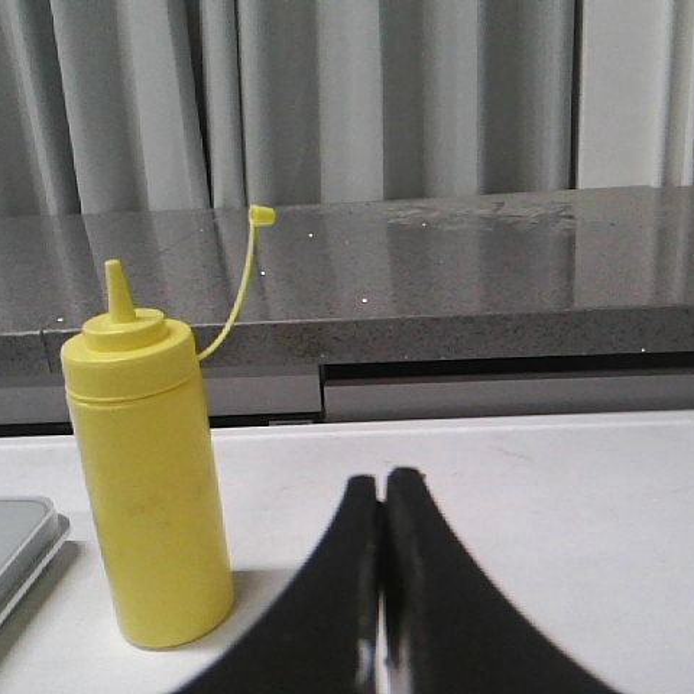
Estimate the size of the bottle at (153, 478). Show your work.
Physical size ≈ 20.2 cm
Edges: (107, 262), (189, 641)
Size in the image = √((189 - 107)² + (641 - 262)²) = 388 px
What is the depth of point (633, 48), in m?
1.07
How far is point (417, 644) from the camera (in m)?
0.07
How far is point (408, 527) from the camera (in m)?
0.09
